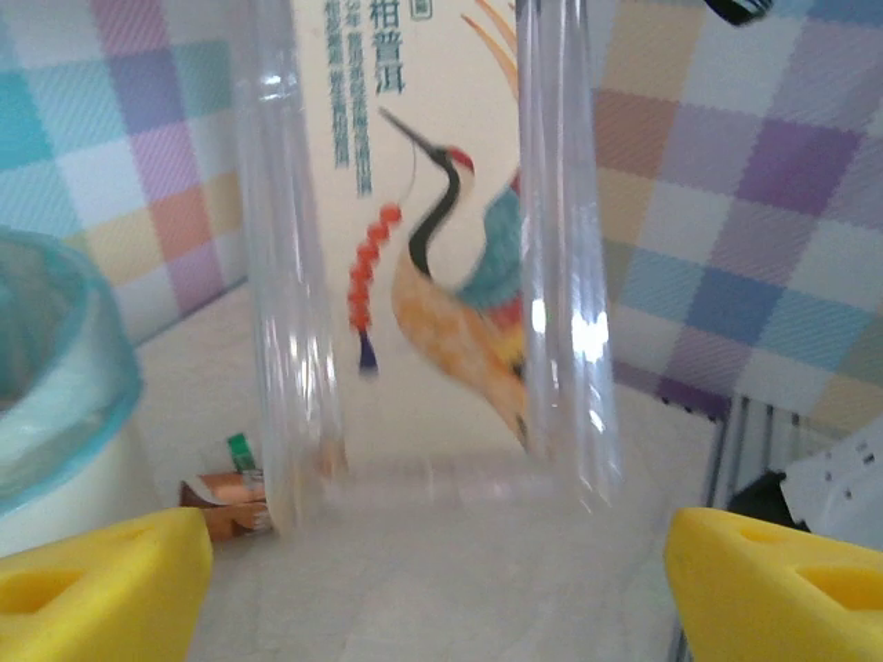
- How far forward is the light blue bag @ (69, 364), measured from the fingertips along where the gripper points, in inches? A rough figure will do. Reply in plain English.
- 6 inches along the approach axis.
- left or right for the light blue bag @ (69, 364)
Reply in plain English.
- left
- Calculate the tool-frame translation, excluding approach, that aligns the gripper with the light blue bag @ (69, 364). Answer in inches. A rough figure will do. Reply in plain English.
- Go 7 inches left and 2 inches down.
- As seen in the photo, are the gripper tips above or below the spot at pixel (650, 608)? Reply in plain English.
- The gripper tips appear above the spot at pixel (650, 608) in the photo.
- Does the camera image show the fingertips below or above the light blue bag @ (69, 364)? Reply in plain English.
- The fingertips appear below the light blue bag @ (69, 364) in the camera image.
